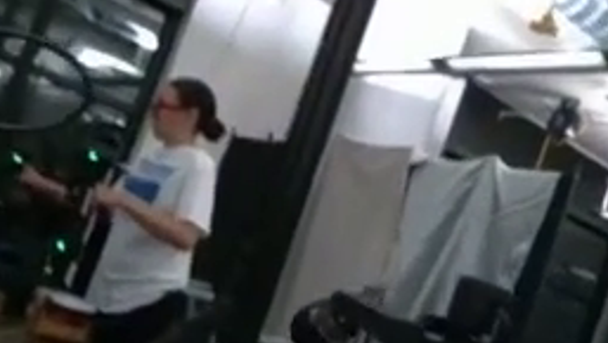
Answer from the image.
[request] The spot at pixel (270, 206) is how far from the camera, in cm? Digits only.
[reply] 78.8
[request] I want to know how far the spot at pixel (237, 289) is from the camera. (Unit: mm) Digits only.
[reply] 795
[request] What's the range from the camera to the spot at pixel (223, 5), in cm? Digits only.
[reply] 443.3
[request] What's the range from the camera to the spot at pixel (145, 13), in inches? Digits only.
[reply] 169.1
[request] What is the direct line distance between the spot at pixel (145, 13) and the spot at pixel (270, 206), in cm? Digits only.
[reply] 369.5
